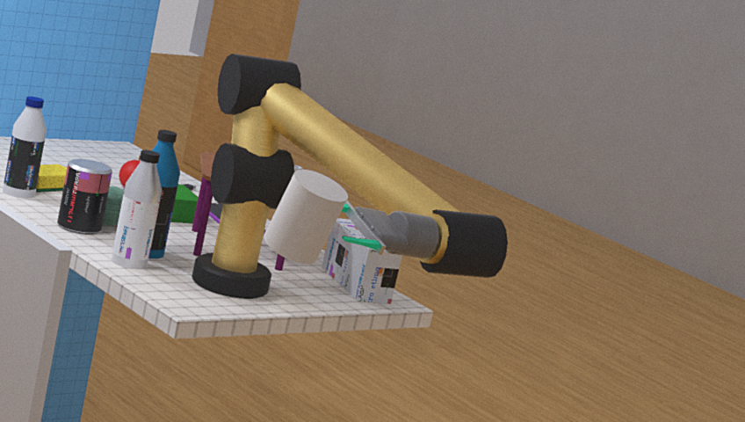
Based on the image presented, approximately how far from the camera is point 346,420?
4.139 metres

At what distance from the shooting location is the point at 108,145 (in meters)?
3.551

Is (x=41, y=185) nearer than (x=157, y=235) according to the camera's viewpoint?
No

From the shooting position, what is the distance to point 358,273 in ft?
9.485

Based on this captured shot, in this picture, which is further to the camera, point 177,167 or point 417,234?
point 177,167

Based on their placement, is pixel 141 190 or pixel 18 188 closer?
pixel 141 190

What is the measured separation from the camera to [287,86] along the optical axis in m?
2.747

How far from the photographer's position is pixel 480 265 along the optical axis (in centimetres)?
263.0

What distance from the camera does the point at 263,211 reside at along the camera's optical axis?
2.762m

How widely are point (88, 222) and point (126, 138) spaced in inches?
28.55

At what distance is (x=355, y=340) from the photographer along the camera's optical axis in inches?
186.28

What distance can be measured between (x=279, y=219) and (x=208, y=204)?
1.568 feet

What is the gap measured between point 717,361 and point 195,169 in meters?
1.969

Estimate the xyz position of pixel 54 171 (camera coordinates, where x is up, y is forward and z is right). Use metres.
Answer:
(0.069, 3.141, -0.562)

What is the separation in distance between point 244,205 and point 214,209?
47.8 centimetres

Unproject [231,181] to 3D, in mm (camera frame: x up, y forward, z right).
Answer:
(45, 2713, -215)

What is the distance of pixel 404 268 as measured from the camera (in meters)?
5.537
